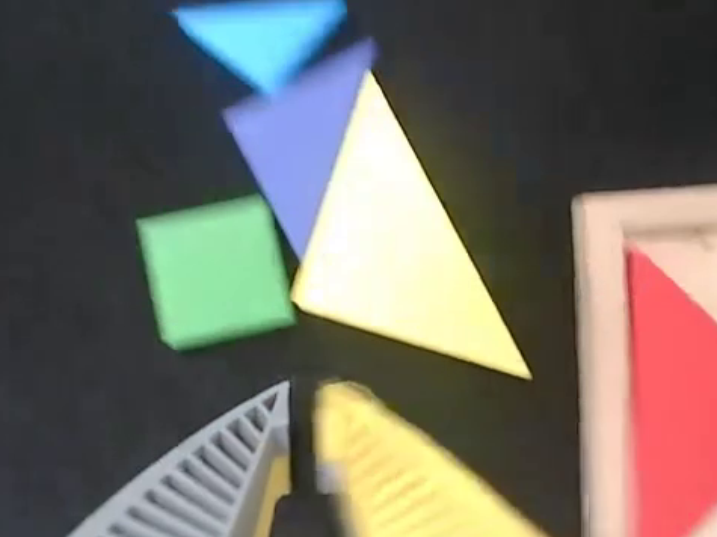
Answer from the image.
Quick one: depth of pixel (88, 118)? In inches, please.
Pixel (88, 118) sits about 7.7 in away.
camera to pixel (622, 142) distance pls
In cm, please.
Around 19.6 cm.
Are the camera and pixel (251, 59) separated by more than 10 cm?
Yes
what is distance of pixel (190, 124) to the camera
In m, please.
0.195 m or so.
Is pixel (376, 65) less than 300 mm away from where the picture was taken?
Yes
